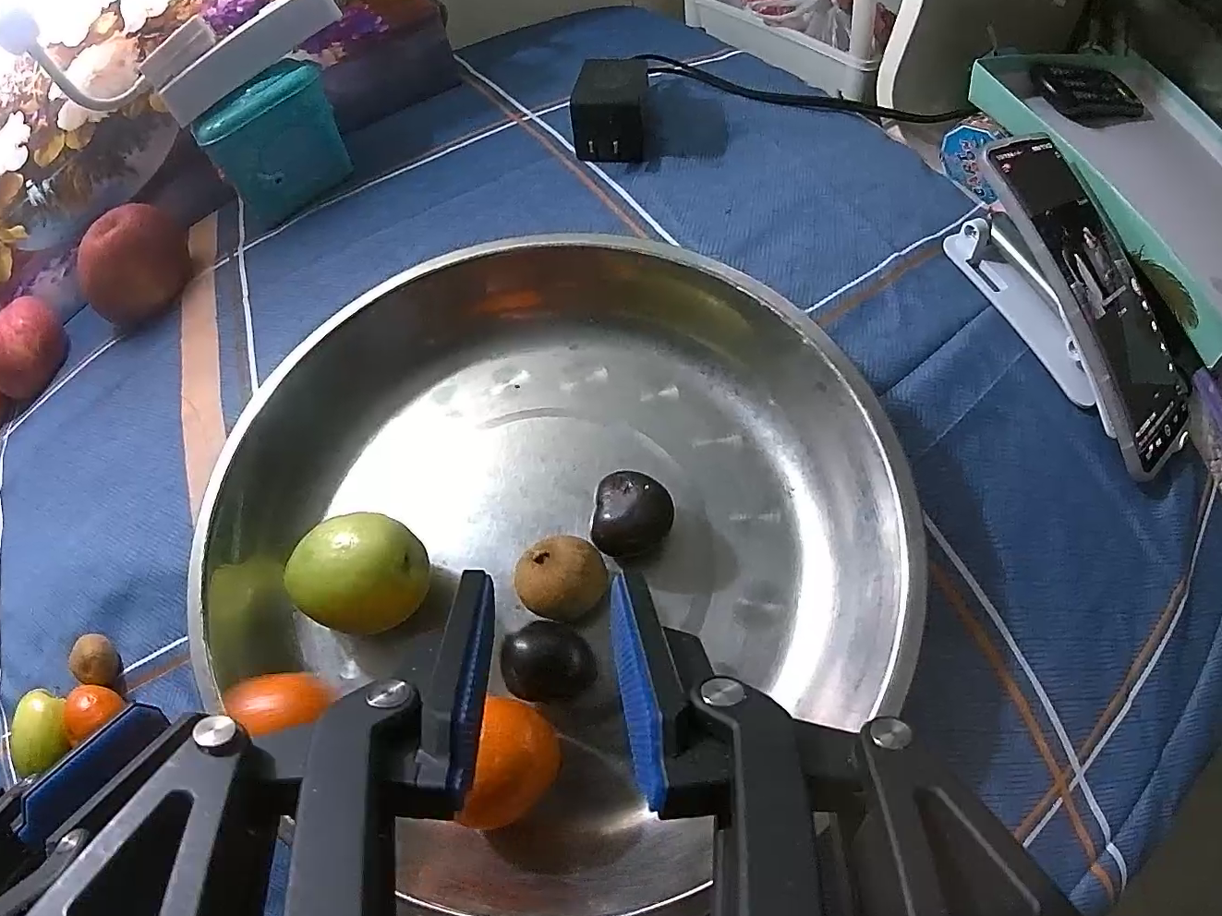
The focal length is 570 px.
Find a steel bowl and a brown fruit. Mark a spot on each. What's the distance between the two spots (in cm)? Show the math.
Steel bowl: pixel (874, 417), depth ≈ 15.3 cm
Brown fruit: pixel (560, 576), depth ≈ 15.7 cm
Difference across the image ≈ 10.6 cm
Depth difference = 15.7 - 15.3 = 0.4 cm
Distance = sqrt(difference across the image^2 + depth difference^2) = sqrt(10.6^2 + 0.4^2) = 10.6 cm
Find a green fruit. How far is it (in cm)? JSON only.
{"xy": [356, 572], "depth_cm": 15.3}
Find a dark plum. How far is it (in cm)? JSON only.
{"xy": [548, 662], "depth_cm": 14.9}
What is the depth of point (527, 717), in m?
0.134
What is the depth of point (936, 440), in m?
0.178
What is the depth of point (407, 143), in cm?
32.8
